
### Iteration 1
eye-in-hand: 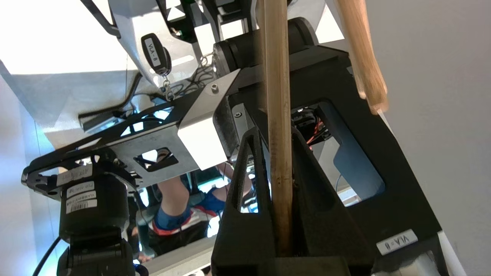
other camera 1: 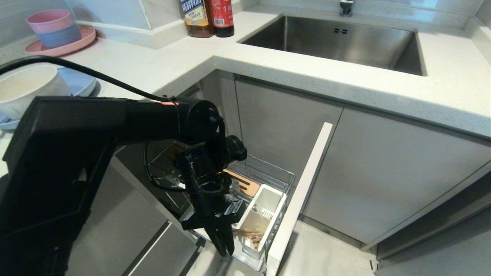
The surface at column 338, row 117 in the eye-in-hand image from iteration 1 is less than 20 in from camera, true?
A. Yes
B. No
A.

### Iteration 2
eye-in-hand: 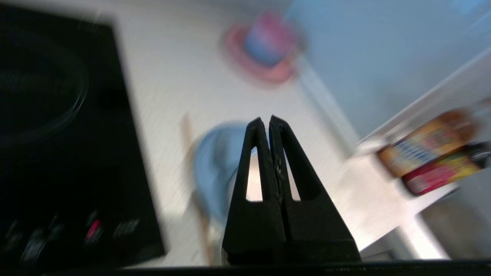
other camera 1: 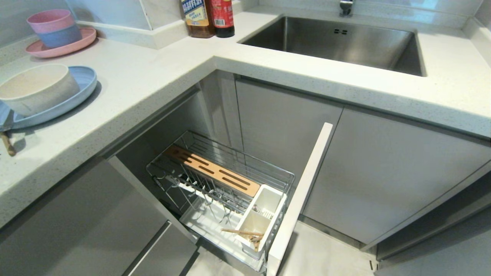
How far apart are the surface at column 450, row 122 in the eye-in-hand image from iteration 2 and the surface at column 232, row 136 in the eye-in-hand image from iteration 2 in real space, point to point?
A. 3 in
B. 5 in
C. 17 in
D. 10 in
C.
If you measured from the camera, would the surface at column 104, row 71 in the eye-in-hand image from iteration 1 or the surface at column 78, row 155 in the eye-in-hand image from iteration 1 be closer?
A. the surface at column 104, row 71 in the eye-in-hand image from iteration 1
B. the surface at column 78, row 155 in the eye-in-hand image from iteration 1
B.
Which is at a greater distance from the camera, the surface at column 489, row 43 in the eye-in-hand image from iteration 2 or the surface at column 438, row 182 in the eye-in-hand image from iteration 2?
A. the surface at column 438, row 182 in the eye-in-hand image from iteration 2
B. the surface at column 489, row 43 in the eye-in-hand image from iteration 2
A.
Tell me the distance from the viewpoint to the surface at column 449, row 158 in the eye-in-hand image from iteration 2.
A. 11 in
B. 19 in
B.
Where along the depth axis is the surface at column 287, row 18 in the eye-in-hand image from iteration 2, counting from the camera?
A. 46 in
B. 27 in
B.
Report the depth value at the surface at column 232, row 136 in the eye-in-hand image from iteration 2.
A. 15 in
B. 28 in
A.
